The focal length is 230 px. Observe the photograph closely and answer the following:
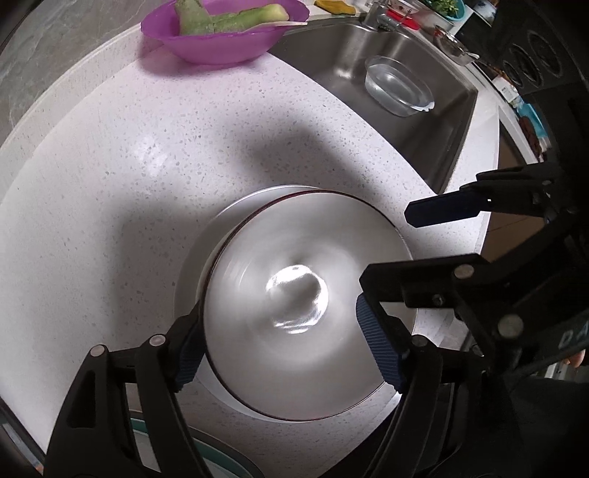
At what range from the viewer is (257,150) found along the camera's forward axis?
21.8 centimetres

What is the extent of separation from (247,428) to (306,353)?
0.118 metres

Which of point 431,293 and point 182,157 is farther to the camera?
point 182,157

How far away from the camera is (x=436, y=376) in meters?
0.050

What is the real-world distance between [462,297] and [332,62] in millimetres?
695

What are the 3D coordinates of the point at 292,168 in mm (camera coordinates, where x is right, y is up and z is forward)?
(2, 71, 219)

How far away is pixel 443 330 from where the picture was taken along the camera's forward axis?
0.668 ft

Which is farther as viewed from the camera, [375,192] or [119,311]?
[375,192]

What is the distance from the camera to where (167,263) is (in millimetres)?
179

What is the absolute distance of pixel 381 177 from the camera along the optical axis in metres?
0.239

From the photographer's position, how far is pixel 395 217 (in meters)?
0.230

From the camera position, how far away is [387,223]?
0.433ft

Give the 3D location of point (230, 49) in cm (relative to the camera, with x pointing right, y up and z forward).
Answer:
(-7.2, 23.2, 19.7)

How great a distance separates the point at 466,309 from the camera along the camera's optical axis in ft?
0.222

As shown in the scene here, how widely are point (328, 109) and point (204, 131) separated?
0.152m

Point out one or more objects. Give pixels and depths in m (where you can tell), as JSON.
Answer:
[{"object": "speckled white counter", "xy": [129, 165], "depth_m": 0.189}, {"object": "plain white bowl", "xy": [191, 265]}, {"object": "clear glass dish", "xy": [399, 86]}]

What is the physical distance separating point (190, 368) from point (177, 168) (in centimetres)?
19.1

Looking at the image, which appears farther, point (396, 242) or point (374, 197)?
point (374, 197)
